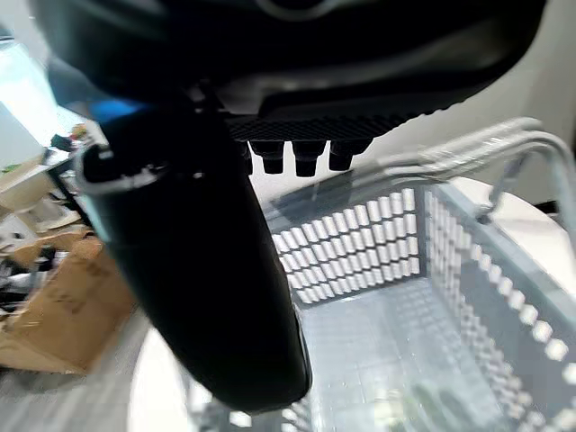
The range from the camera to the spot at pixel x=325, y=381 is 38.3 centimetres.
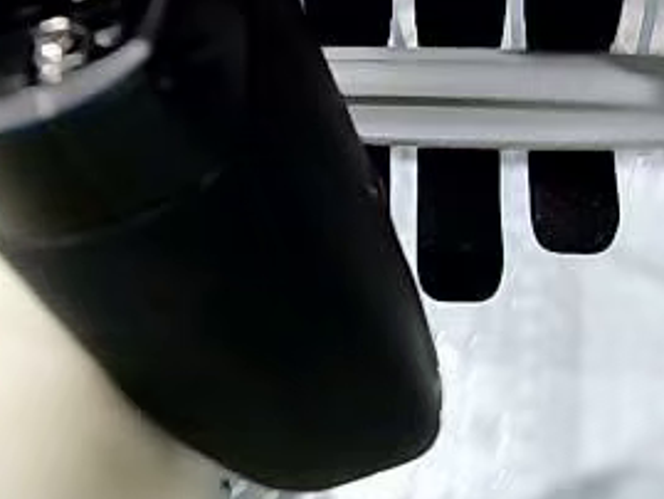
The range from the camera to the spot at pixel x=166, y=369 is 7.4 centimetres.
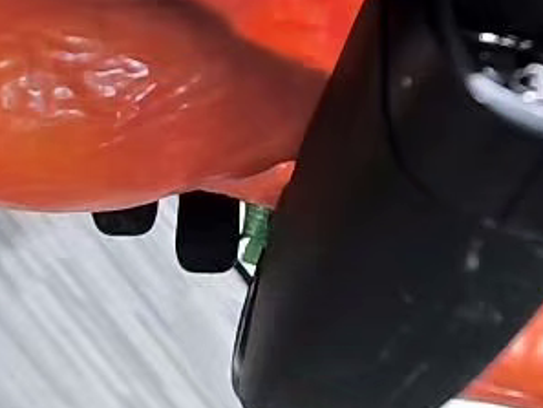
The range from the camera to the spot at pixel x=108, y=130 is 7.8 centimetres.
